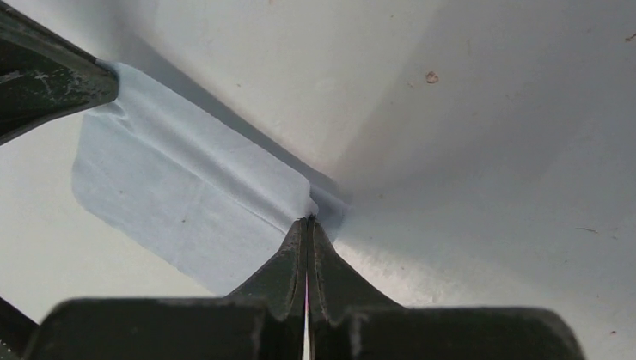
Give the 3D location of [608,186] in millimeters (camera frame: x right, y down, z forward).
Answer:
(94, 2, 121)

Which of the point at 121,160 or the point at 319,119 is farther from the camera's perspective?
the point at 121,160

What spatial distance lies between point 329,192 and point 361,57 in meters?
0.053

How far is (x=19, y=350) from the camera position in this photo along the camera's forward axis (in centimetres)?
25.6

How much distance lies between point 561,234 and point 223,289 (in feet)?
0.481

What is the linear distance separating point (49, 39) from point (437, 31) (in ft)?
0.436

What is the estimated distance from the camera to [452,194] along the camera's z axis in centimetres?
13.7

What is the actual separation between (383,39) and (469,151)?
0.162 feet

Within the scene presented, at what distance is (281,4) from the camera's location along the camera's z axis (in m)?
0.137

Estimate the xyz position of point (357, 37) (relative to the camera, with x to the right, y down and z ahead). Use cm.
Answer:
(1.4, -5.1, 13.2)

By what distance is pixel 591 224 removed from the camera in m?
0.125

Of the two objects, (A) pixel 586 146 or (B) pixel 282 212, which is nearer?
(A) pixel 586 146

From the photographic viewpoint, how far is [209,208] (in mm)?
171

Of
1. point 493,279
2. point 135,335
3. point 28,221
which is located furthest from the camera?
point 28,221

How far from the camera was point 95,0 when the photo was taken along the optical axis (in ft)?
0.529

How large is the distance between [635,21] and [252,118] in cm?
12.8

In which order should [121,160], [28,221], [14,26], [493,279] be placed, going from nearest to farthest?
1. [14,26]
2. [493,279]
3. [121,160]
4. [28,221]

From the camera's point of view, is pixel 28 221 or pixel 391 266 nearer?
pixel 391 266

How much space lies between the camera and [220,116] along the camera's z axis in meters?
0.158

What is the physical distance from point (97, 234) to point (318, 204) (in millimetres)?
133

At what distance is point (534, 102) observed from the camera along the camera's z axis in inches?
4.77

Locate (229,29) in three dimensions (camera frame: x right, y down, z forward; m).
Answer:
(-0.035, -0.059, 0.146)

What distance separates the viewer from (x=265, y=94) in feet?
0.488
